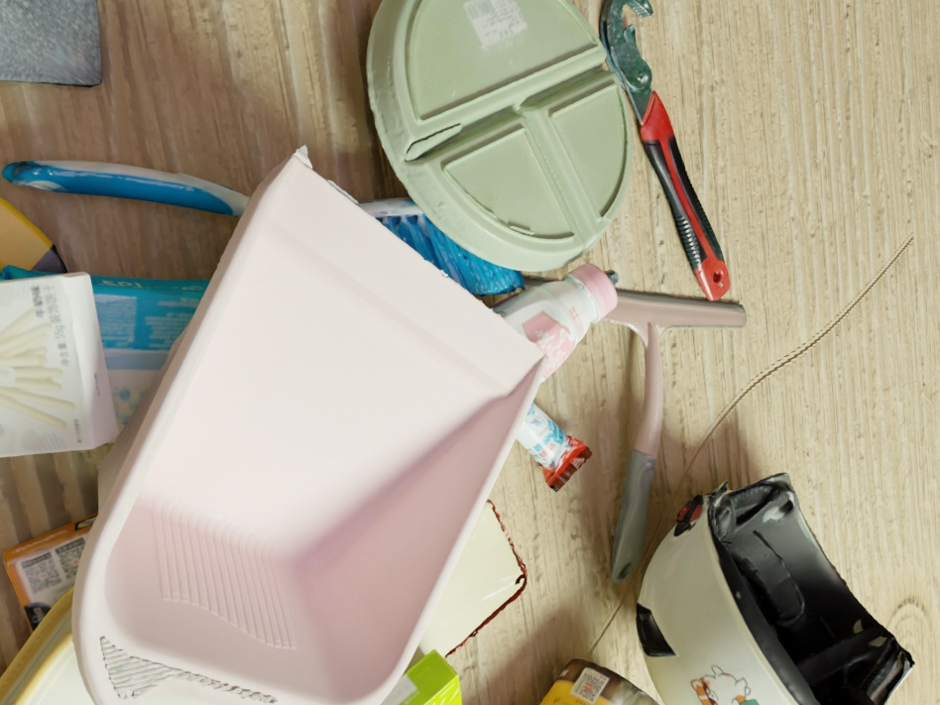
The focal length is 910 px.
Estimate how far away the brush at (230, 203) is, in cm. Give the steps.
Edges: (10, 163), (522, 285)
Real span across the line of sight ≈ 33.0 cm
Span in the image = √((522 − 10)² + (285 − 163)²) = 526 px
Distance from the camera = focal length × real span / span in the image = 910 × 33.0 / 526 = 57.1 cm
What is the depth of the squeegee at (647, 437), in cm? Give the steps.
Edges: (734, 302), (611, 578)
Real span across the line of sight ≈ 25.1 cm
Span in the image = √((734 − 611)² + (578 − 302)²) = 302 px
Distance from the camera = focal length × real span / span in the image = 910 × 25.1 / 302 = 75.6 cm
